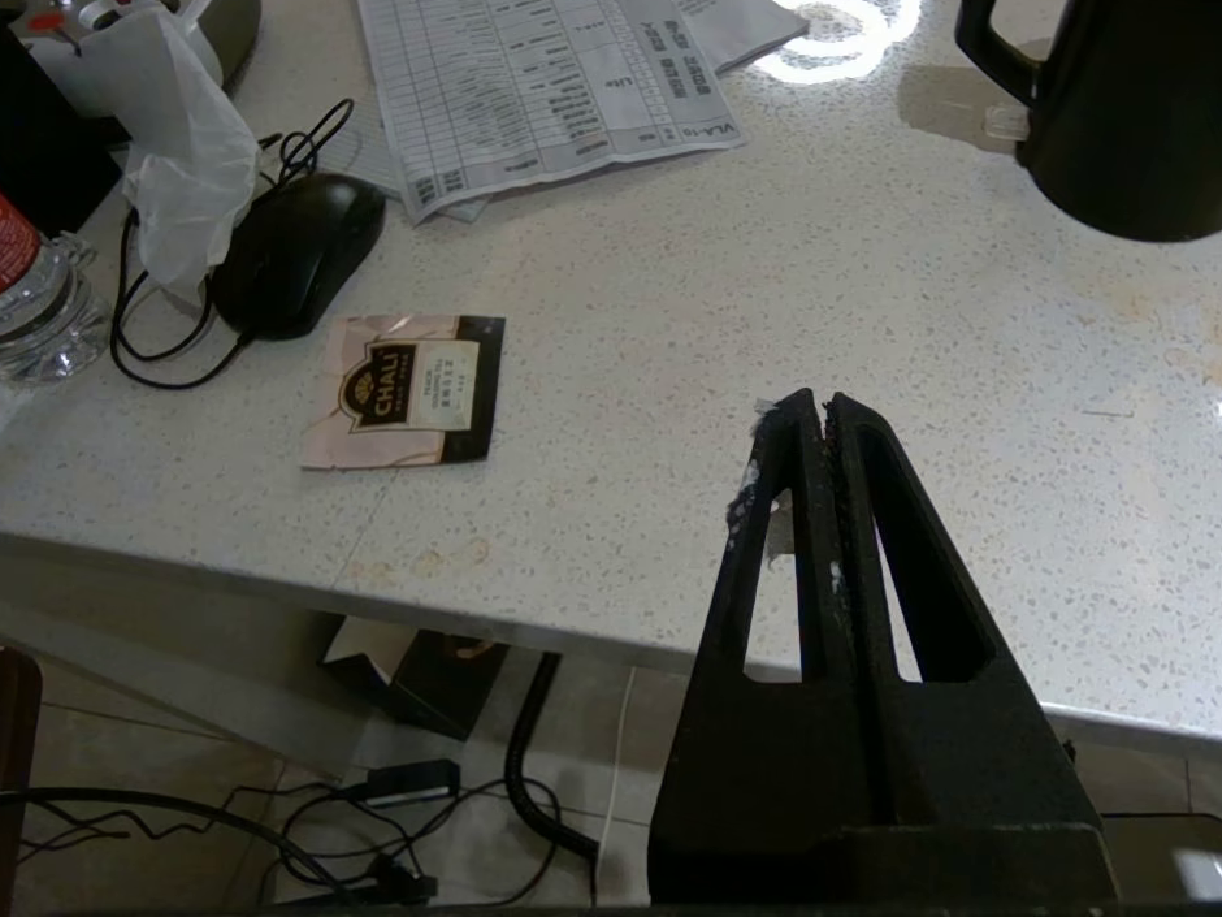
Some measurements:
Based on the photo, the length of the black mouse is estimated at one hundred six millimetres.
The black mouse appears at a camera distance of four hundred thirty-eight millimetres.
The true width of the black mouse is sixty millimetres.
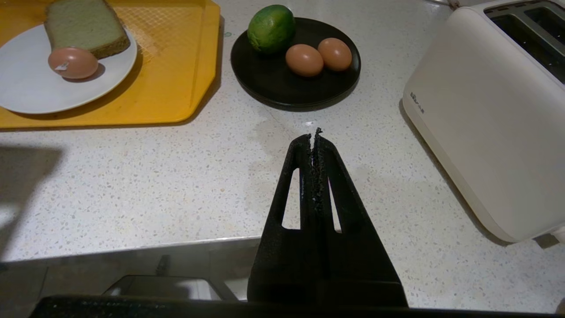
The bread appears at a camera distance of four hundred thirty-three millimetres.
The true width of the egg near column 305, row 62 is fifty-four millimetres.
